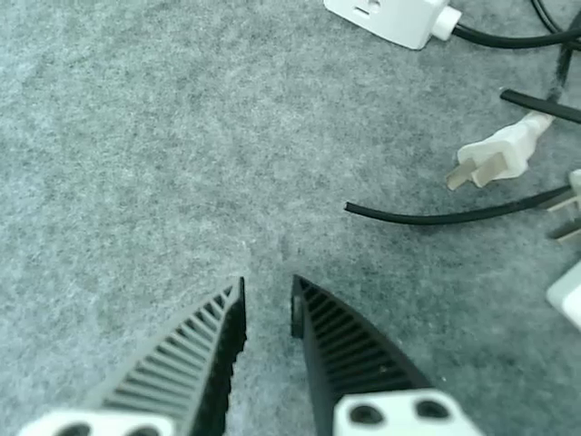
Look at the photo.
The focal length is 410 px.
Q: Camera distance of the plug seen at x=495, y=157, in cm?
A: 13 cm.
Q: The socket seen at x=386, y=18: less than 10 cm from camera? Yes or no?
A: No.
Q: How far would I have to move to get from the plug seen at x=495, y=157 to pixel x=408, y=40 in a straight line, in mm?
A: 58 mm.
